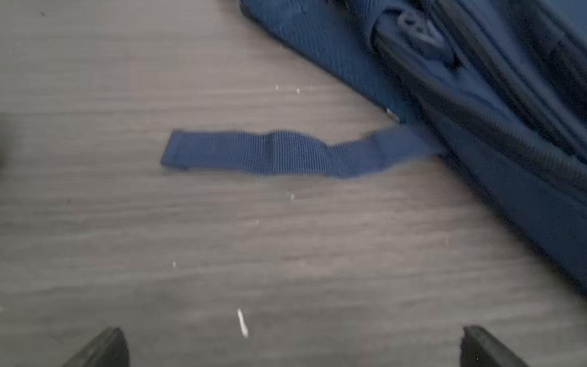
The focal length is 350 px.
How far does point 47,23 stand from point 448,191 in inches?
13.19

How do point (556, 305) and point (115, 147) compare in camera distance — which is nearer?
point (556, 305)

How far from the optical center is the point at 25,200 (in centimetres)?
17.7

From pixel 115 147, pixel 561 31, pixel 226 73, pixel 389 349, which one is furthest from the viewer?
pixel 226 73

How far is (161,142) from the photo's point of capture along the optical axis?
0.206 m

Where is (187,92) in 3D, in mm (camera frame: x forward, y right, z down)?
(234, -73, -60)

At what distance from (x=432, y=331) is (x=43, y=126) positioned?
239mm

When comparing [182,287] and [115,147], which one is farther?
[115,147]

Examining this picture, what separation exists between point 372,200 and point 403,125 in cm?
5.5

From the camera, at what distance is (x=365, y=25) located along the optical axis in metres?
0.228

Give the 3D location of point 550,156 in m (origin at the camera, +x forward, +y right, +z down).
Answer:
(0.144, 0.107, -0.011)

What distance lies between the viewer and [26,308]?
146 millimetres

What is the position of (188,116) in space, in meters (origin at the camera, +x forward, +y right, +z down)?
(0.221, -0.068, -0.041)

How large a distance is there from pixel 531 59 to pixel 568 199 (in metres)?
0.078

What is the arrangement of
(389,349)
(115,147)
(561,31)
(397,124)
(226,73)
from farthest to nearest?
(226,73) > (397,124) > (115,147) > (561,31) > (389,349)

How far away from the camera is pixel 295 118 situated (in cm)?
22.3

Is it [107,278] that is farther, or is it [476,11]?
[476,11]

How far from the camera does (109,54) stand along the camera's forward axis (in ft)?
0.844

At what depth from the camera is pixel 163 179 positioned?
0.622ft

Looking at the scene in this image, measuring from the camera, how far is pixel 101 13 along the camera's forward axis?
0.294 metres

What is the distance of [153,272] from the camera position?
6.23 inches

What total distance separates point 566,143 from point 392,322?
111mm

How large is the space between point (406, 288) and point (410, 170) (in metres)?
0.068
